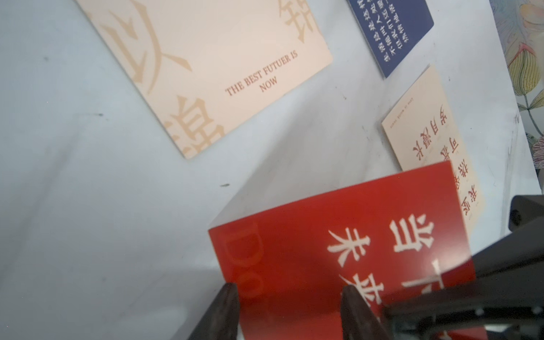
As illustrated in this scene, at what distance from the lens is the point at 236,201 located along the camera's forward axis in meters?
0.105

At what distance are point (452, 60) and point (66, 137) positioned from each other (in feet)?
0.917

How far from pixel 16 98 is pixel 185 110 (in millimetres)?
44

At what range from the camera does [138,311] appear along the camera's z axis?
3.46 inches

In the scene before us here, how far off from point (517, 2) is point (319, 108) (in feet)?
1.310

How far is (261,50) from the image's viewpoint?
114 millimetres

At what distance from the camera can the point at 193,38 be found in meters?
0.100

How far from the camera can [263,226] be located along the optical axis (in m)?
0.096

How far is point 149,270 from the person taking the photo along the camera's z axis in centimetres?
9.0

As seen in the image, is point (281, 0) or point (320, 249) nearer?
point (320, 249)

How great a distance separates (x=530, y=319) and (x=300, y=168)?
0.096 meters

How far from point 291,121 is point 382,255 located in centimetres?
6.9

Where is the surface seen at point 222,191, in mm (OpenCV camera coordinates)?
(-20, 8, 103)

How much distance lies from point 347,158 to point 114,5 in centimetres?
11.9

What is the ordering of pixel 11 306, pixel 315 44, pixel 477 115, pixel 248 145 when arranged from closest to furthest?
pixel 11 306 < pixel 248 145 < pixel 315 44 < pixel 477 115

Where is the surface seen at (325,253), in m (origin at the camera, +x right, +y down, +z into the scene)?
(0.021, 0.030, 0.093)

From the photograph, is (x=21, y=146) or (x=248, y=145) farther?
(x=248, y=145)

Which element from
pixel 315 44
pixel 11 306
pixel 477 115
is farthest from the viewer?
pixel 477 115

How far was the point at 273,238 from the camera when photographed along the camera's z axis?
0.096 meters

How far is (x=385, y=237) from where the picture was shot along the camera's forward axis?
89 millimetres

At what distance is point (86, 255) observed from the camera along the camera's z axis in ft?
0.269

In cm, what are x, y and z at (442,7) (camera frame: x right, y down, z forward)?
(15.9, -14.1, 20.6)

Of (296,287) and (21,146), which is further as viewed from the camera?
(296,287)
